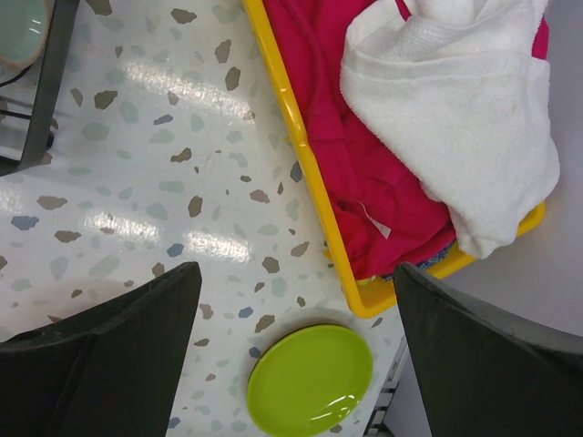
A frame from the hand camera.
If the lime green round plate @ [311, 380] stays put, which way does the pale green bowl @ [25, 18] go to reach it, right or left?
Right
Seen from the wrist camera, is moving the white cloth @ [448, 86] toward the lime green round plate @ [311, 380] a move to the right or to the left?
Left
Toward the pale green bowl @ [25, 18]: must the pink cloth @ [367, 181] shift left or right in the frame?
Left
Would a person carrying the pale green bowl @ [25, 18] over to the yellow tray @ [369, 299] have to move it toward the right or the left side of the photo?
Right
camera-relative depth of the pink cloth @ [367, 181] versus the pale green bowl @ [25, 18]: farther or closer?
Farther
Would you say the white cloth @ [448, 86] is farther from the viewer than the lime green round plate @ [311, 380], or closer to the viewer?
Closer
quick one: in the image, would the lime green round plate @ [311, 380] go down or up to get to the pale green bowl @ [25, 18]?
Up
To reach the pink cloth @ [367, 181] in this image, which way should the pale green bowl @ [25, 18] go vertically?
Down
